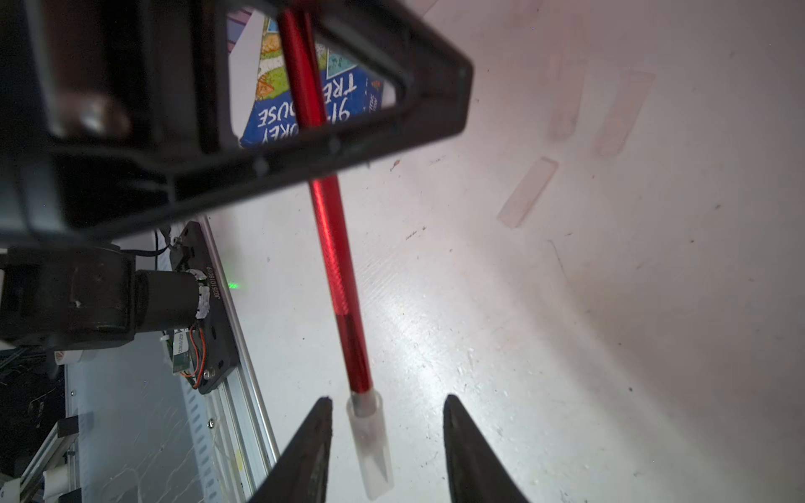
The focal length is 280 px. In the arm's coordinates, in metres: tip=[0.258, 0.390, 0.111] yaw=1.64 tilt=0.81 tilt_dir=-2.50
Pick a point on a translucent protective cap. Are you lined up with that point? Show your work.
Translucent protective cap: pixel (364, 404)
Where the gripper would land if lowered straight down: (390, 411)
Gap right in the picture ≈ -0.002 m
Gap up in the picture ≈ 0.005 m
Picture right, in the arm's axes = (cos(yaw), sin(yaw)) = (cos(1.64), sin(1.64)) = (-0.069, 0.998)
Picture up, in the arm's axes = (-sin(yaw), cos(yaw)) = (-0.998, -0.069)
Move = gap right · picture right + gap up · picture up = -0.002 · (-0.069, 0.998) + 0.005 · (-0.998, -0.069) = (-0.005, -0.002) m
Target = tip + move = (0.258, 0.390) + (-0.005, -0.002) = (0.253, 0.388) m
Distance to move = √((-0.005)² + (-0.002)²) = 0.005 m
Lined up (within 0.02 m)? 0.005 < 0.02, so yes
